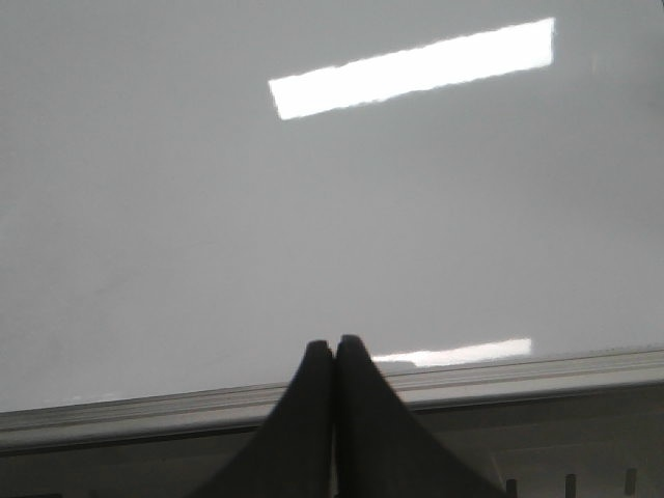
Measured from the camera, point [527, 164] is 30 cm away.
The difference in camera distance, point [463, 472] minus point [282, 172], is -25 cm.
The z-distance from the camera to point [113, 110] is 35 cm.
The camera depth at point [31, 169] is 34 cm.
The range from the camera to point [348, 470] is 9 cm.
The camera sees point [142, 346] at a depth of 31 cm.
